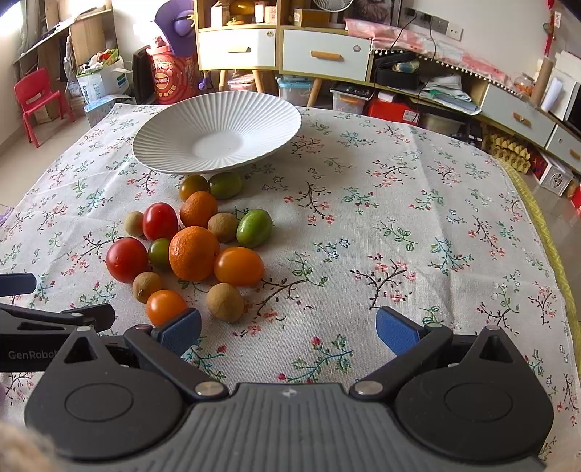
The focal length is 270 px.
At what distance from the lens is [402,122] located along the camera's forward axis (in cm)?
104.5

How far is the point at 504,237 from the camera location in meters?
0.245

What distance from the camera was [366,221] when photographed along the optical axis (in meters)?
0.252

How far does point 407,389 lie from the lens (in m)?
0.052

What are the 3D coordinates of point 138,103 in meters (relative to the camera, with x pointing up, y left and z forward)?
(0.777, 0.814, 1.150)

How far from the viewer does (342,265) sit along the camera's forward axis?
8.63 inches

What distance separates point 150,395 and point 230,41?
127.7cm

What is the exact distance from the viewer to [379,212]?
0.260m

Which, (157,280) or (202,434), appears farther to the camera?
(157,280)

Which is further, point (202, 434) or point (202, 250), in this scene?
point (202, 250)

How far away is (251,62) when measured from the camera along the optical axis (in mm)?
979

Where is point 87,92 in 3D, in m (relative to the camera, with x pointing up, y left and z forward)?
(0.910, 1.181, 1.059)

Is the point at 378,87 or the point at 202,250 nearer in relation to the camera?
the point at 202,250

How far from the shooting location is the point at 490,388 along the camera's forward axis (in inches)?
1.76

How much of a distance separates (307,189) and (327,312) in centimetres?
13.8

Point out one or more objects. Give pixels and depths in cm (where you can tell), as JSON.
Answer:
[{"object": "red plastic chair", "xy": [36, 97]}, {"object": "brown longan", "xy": [224, 302], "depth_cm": 17.8}]

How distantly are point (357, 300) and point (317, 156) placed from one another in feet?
0.647

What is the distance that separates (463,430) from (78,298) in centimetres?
27.5
